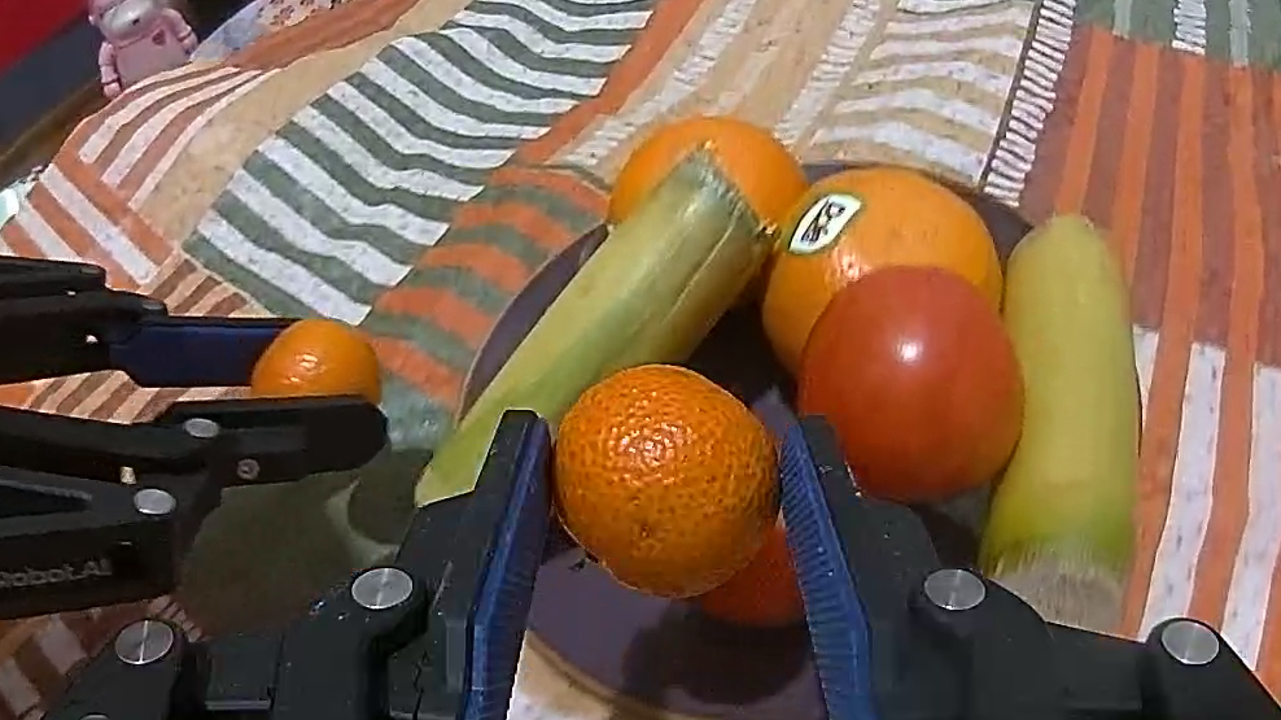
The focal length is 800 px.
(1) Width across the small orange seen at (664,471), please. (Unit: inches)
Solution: 1.4
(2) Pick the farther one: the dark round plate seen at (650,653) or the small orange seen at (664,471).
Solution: dark round plate
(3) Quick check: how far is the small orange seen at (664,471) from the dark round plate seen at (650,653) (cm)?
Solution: 9.1
